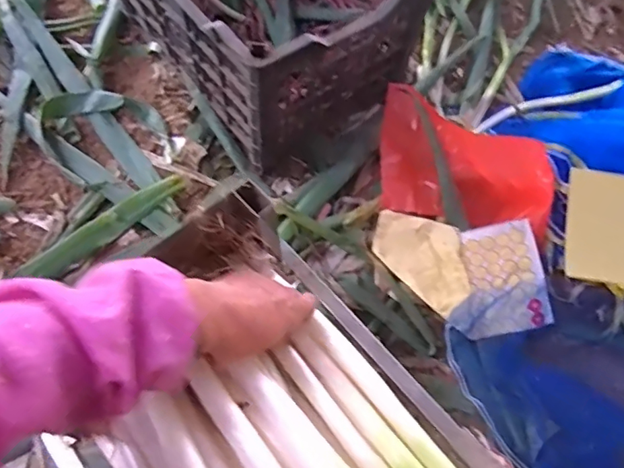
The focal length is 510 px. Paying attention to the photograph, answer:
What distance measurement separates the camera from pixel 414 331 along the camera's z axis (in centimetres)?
76.0

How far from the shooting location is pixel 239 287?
45.0cm

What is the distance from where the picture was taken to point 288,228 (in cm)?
76.7

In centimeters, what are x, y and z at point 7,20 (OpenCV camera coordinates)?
(-54.7, -38.3, 90.0)

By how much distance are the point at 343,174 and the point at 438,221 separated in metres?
0.167

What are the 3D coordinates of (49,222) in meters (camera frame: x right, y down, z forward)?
(-0.418, -0.018, 0.802)

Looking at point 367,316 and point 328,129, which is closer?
point 367,316

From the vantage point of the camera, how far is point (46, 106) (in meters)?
0.844

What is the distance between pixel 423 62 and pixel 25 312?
2.779 feet

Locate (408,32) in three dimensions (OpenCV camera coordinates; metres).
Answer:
(0.153, -0.320, 0.806)

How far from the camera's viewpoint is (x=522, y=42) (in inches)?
39.46

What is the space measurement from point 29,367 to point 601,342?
76.7cm

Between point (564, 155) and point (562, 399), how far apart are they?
1.175 feet

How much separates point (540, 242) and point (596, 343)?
0.169m

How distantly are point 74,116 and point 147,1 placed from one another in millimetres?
234

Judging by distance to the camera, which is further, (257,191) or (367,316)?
(367,316)

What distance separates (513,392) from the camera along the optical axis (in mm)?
729

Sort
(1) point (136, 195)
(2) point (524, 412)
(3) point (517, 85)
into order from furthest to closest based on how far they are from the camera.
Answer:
1. (3) point (517, 85)
2. (1) point (136, 195)
3. (2) point (524, 412)

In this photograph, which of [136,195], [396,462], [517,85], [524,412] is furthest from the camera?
[517,85]

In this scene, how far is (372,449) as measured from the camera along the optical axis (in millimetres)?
470

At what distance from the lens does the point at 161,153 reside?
0.861 m

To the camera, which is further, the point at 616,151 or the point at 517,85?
the point at 517,85

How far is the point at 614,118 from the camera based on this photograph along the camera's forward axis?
800mm
